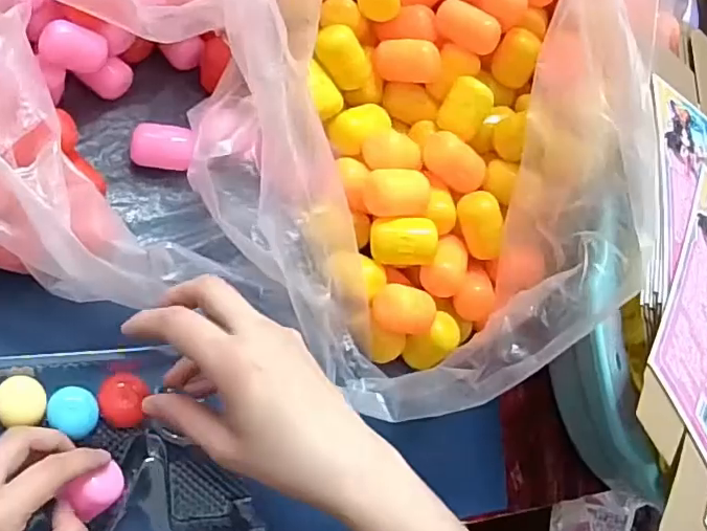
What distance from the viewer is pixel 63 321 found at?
382 millimetres

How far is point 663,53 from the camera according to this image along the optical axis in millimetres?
453

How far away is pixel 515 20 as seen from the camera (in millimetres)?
446

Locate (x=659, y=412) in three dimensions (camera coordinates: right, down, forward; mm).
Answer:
(197, 78, 366)

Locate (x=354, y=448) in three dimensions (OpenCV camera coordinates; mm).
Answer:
(2, 85, 298)

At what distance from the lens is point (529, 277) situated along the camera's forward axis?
17.27 inches

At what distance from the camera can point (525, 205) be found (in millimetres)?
430

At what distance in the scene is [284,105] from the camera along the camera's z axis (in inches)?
13.87

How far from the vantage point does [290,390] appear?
29.1 centimetres

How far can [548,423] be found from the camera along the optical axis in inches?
20.89

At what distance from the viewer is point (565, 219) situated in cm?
37.6
